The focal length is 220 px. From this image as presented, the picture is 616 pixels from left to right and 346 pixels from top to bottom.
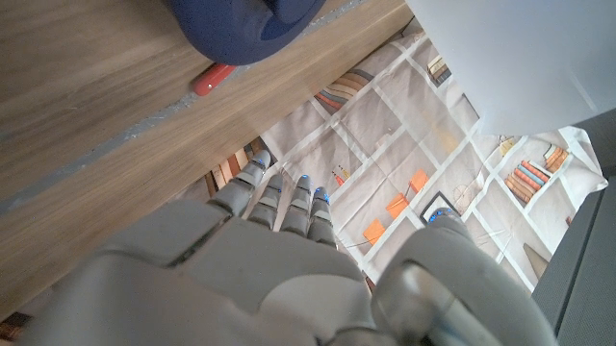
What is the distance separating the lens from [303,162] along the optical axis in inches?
21.84

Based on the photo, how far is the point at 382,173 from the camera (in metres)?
0.590

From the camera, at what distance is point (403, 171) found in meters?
0.603

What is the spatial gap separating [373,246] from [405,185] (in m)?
0.183

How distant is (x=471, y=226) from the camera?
24.52 inches

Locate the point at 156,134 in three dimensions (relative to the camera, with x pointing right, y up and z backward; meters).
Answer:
(-0.190, 0.053, -0.264)

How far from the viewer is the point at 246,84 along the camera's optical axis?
32.0cm

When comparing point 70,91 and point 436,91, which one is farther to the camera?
point 436,91

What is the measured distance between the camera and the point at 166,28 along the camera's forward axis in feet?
0.573

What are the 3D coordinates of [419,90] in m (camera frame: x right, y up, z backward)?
(0.327, 0.252, -0.654)

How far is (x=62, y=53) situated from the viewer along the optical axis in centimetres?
14.0

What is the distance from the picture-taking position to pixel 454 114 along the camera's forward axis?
667 mm

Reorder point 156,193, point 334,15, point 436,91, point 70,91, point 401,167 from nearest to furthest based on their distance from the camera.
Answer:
point 70,91, point 334,15, point 156,193, point 401,167, point 436,91

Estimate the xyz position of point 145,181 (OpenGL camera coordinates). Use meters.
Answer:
(-0.253, -0.001, -0.329)

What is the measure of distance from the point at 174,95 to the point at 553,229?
1.042 metres

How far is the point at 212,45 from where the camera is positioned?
0.496 ft

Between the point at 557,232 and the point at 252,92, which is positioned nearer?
the point at 252,92

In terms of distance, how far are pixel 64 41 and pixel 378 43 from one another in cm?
70.9

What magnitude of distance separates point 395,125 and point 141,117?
1.911ft

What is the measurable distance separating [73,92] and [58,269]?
1.157 feet

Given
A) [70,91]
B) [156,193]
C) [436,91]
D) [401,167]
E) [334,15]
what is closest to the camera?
[70,91]

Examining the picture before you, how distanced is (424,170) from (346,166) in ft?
0.775

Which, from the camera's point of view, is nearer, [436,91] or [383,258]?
[383,258]
